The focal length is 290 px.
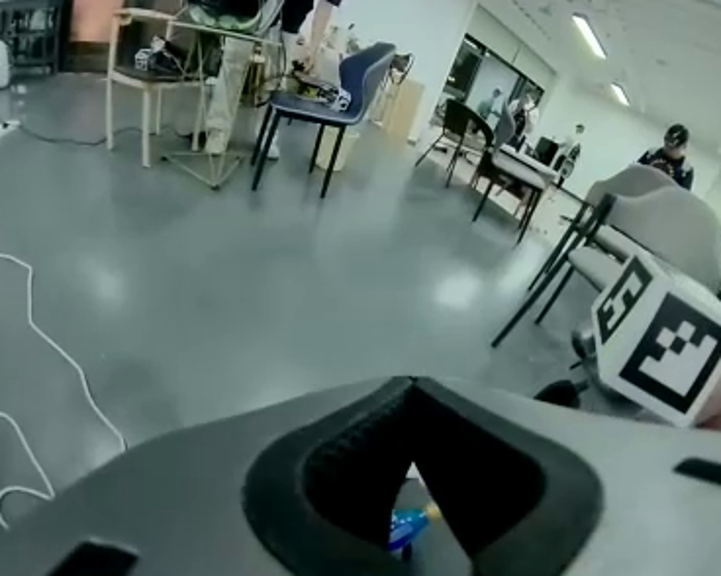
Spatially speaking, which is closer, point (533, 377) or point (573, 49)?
point (533, 377)

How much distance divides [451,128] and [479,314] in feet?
5.70

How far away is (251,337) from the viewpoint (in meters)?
0.80

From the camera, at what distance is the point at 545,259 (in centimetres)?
176.7

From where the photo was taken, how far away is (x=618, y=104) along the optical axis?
10.246ft

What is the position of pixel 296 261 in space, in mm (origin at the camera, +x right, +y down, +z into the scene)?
(-232, -92, 1080)

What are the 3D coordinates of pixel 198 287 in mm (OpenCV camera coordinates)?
(-485, 9, 866)

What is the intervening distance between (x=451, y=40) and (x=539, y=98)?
203.5 cm

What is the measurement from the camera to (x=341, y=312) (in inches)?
37.92

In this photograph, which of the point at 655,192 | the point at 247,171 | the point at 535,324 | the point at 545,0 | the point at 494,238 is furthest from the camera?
the point at 545,0

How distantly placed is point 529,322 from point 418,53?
3908mm

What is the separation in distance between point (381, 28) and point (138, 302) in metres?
3.86

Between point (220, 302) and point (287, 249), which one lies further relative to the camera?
point (287, 249)

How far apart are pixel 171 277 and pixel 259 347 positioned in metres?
0.36

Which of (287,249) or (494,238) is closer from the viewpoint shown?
(287,249)

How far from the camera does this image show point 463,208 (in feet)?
6.65

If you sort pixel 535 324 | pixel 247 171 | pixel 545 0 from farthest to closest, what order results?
pixel 545 0
pixel 247 171
pixel 535 324

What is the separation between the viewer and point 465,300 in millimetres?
1185

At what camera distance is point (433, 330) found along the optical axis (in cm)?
101.3

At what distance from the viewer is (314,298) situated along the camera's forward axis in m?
0.97

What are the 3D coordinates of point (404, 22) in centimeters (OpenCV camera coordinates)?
(44.9, -334.3, 280.2)

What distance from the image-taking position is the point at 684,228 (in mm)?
644

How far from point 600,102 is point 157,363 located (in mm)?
6013
